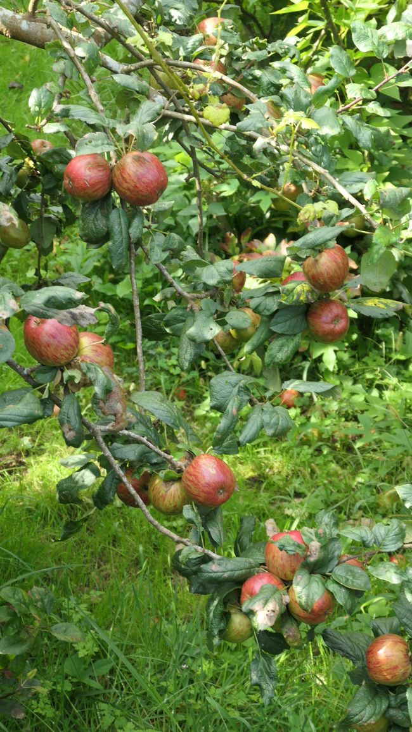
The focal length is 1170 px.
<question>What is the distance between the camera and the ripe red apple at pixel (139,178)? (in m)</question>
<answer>The ripe red apple at pixel (139,178) sits about 1.42 meters away.</answer>
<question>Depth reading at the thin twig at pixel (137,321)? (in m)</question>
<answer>Looks like 1.55 meters.</answer>
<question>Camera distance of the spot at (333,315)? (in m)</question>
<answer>That's 1.52 meters.</answer>
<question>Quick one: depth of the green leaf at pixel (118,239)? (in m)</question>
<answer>Looks like 1.49 meters.</answer>
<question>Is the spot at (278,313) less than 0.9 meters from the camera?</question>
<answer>No.</answer>
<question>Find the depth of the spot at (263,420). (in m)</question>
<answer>Around 1.50 meters.</answer>
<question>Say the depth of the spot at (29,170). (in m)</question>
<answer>It's about 1.75 meters away.</answer>
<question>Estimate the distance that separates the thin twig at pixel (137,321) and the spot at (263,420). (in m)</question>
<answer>Straight line: 0.22 meters.</answer>
